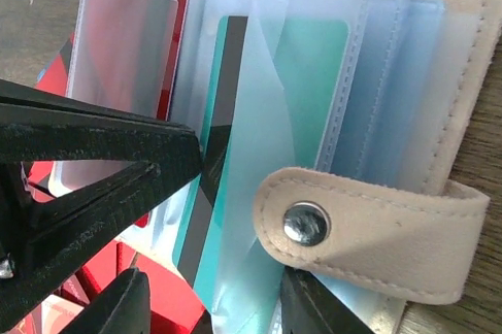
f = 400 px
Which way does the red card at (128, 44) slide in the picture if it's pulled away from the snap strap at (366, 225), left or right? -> left
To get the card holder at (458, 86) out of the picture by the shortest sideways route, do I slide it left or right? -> right
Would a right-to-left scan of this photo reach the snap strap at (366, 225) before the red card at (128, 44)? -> yes
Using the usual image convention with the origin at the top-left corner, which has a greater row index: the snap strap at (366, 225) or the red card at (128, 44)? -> the snap strap
